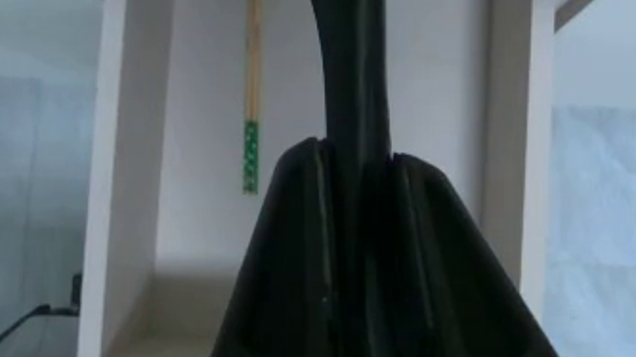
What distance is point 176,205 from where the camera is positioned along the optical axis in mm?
619

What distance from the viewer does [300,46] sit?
631 millimetres

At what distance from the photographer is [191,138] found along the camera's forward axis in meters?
0.625

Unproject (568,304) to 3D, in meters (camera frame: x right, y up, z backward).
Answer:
(0.390, -0.197, -0.974)

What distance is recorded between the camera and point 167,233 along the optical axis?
0.615 meters

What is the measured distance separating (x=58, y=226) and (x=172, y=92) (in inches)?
19.55

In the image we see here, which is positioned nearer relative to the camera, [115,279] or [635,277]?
[115,279]

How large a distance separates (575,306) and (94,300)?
0.761m

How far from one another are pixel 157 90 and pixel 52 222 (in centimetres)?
52.0

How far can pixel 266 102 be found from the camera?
629 mm

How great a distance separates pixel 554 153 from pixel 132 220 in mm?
676

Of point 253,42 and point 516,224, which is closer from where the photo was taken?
point 516,224

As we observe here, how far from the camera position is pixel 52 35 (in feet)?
2.026

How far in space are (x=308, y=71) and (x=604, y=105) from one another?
558mm

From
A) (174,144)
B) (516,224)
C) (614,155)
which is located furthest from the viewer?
(614,155)

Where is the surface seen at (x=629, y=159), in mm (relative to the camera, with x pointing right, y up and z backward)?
(475, 29, -957)

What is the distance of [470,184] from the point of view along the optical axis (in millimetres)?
597

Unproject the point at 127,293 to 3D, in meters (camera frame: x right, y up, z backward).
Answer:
(-0.165, -0.099, -0.538)

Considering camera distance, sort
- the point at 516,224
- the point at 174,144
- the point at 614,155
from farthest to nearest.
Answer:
1. the point at 614,155
2. the point at 174,144
3. the point at 516,224

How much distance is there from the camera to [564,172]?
966 mm

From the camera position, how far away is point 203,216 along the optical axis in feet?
2.039

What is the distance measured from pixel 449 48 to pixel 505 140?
0.133m
